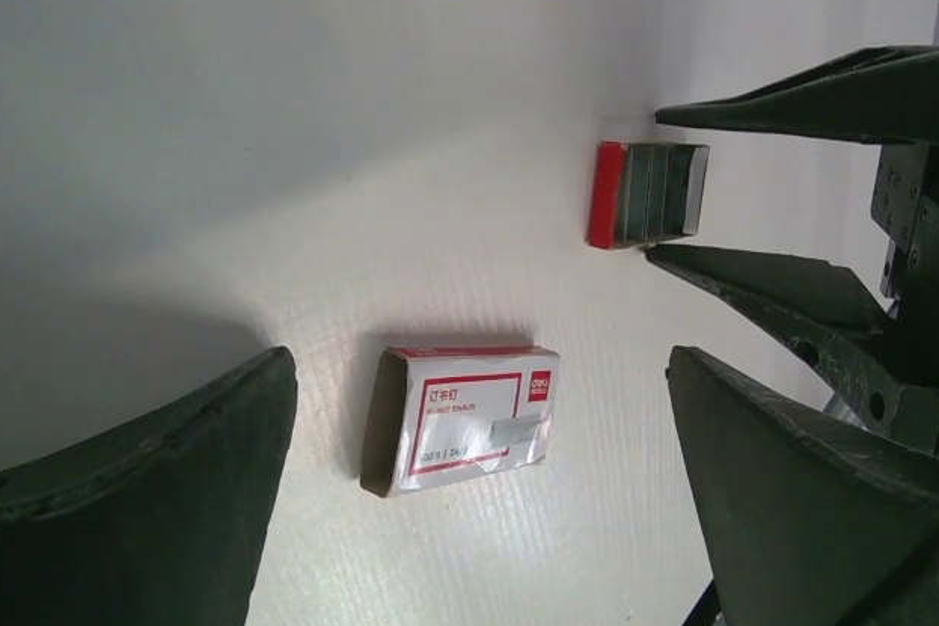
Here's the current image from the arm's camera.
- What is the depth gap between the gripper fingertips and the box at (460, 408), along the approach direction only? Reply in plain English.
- Moving straight along its axis, the tool tip reaches the level of the box at (460, 408) after 0.9cm.
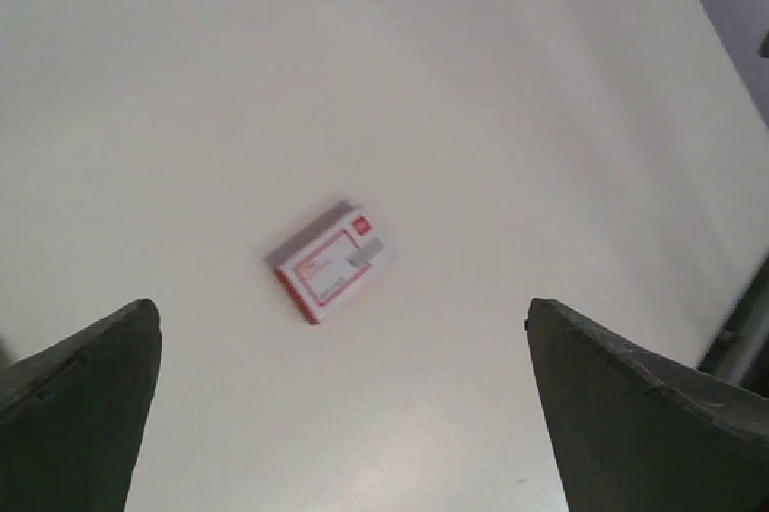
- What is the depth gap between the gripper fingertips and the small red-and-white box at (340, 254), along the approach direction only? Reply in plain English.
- Moving straight along its axis, the tool tip reaches the level of the small red-and-white box at (340, 254) after 14.5cm.
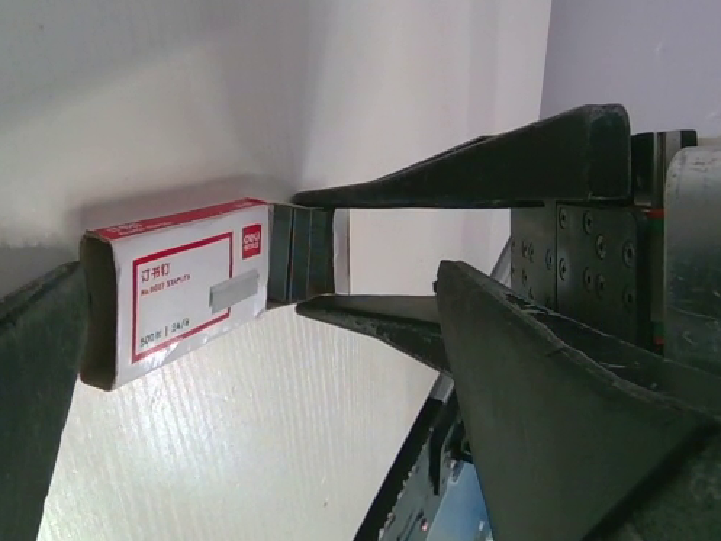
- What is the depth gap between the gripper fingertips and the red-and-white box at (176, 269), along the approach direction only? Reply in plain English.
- Moving straight along its axis, the tool tip reaches the level of the red-and-white box at (176, 269) after 1.2cm.
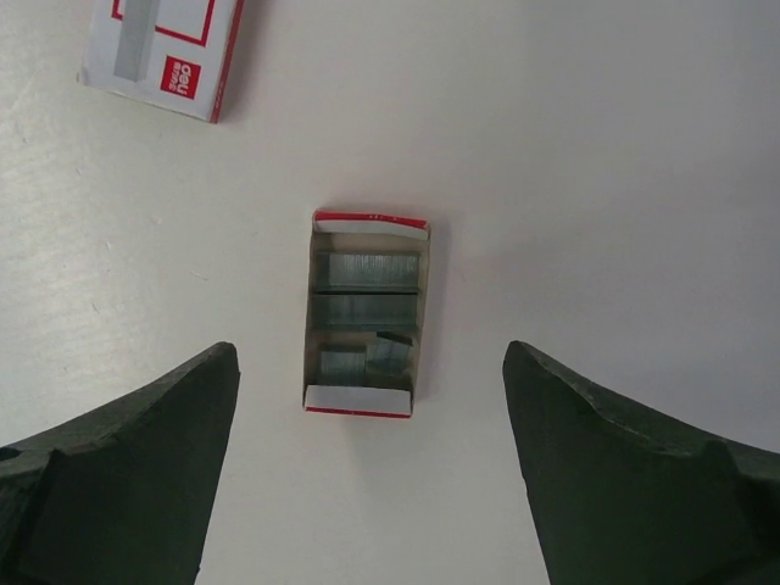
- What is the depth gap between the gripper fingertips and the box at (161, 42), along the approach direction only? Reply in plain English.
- Moving straight along its axis, the tool tip reaches the level of the box at (161, 42) after 7.0cm.
